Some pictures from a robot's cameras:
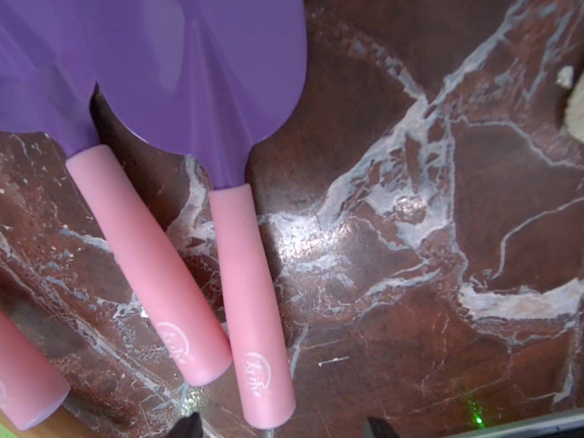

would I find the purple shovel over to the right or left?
left

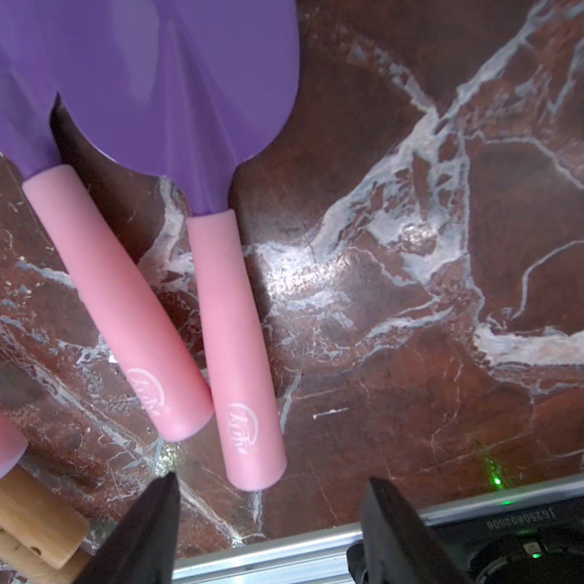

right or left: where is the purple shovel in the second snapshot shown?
left

